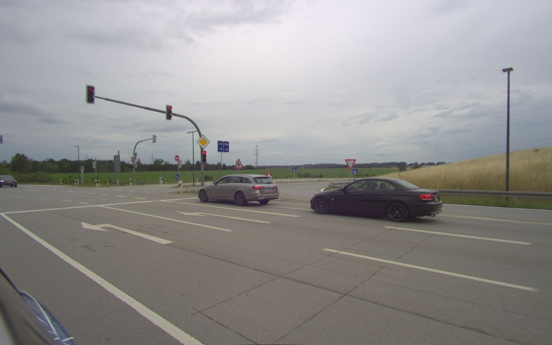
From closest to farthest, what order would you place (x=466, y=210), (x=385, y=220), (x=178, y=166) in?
1. (x=385, y=220)
2. (x=466, y=210)
3. (x=178, y=166)

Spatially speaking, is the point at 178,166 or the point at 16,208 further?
the point at 178,166

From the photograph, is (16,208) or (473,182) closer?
(16,208)

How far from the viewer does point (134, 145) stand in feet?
134

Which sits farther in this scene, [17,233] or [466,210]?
[466,210]

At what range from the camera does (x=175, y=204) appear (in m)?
14.9

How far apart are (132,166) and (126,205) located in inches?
1179

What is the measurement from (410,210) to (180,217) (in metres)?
7.61

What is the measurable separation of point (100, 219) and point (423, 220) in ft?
35.3

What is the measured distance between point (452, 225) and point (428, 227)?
2.91 feet

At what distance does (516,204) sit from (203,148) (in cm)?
1985

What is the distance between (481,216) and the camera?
10.2 m

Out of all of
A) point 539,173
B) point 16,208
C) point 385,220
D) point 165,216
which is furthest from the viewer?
point 539,173

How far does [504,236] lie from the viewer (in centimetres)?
690

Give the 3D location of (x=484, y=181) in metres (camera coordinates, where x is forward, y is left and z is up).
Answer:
(20.20, -15.00, -0.67)

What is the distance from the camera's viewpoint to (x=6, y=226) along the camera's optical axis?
858 centimetres

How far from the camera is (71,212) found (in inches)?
462

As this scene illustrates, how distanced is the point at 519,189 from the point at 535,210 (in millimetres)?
5308

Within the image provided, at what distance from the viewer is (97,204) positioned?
15100mm

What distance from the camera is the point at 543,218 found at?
31.3ft

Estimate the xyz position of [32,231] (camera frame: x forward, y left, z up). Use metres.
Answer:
(7.63, 6.37, -1.56)

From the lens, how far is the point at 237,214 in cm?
1048

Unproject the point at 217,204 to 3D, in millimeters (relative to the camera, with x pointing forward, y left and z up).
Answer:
(14695, 2760, -1654)
